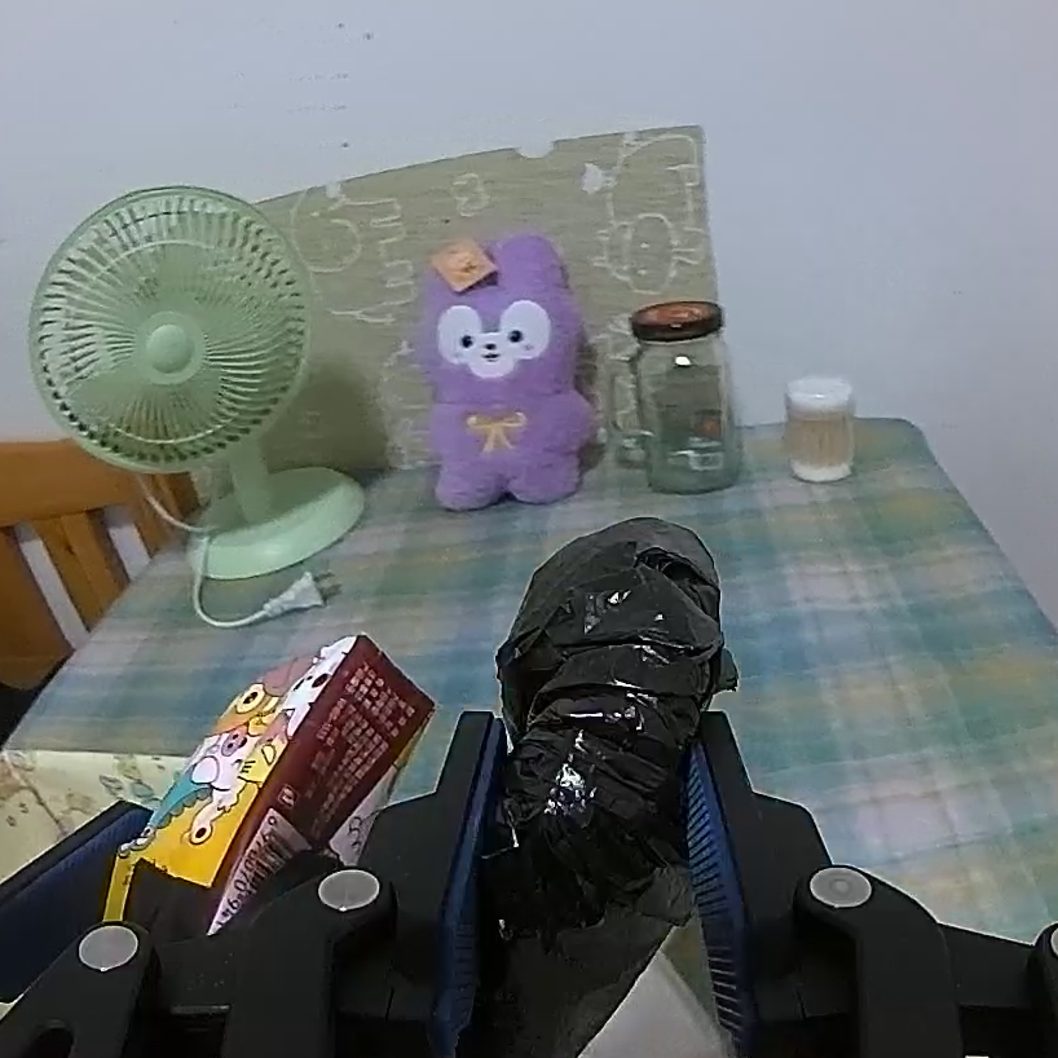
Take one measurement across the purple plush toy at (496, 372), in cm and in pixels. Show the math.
Actual span: about 12.1 cm
Opposite edges: (430, 382), (576, 362)
Span in the image = sqrt((576 - 430)^2 + (382 - 362)^2) = 147 px
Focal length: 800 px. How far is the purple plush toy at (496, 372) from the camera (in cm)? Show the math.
Distance = focal length * actual span / span in the image = 800 * 12.1 / 147 = 65.9 cm
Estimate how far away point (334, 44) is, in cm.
56.6
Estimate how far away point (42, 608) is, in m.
0.86
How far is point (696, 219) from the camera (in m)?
0.64
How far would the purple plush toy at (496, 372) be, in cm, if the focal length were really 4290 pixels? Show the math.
Distance = focal length * actual span / span in the image = 4290 * 12.1 / 147 = 353.1 cm
